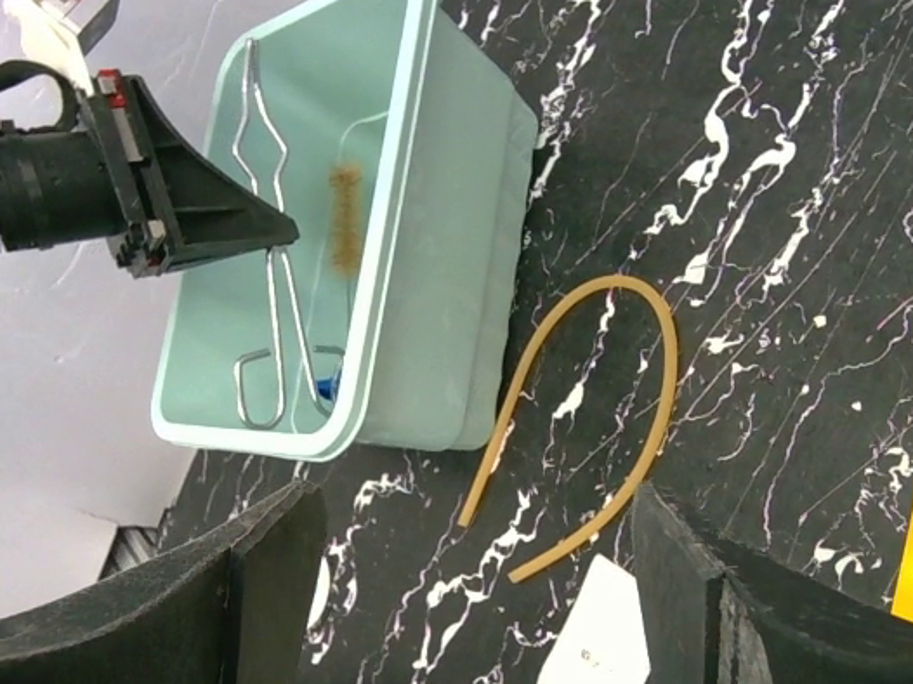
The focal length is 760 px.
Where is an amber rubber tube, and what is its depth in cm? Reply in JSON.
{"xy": [617, 280], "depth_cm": 46.6}
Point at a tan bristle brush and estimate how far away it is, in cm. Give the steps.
Position in the image: (346, 179)
Edge pixels: (346, 164), (346, 276)
Size in pixels = 276 − 164 = 112 px
Real size ≈ 8.9 cm
Depth = focal length × real size / size in pixels = 760 × 8.9 / 112 = 60.4 cm
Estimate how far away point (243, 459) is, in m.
0.686
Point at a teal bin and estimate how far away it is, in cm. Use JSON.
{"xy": [380, 46], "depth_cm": 52.1}
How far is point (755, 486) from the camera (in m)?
0.389
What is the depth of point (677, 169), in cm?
45.6
